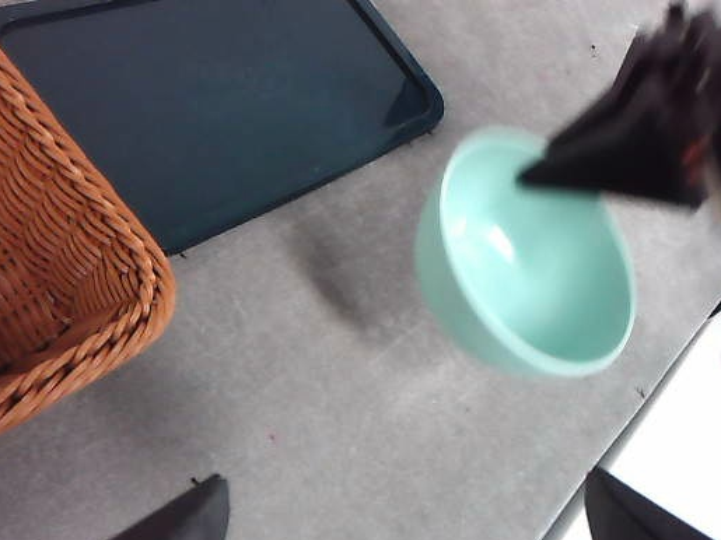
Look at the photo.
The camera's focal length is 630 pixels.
If only the right half of the picture were kept, would the part of the dark tray near (217, 108) be cropped out?
1. no
2. yes
2
Suppose a camera move to centre the dark tray near (217, 108) is too large. Which side of centre will the dark tray near (217, 108) end up on, right or left?
1. right
2. left
1
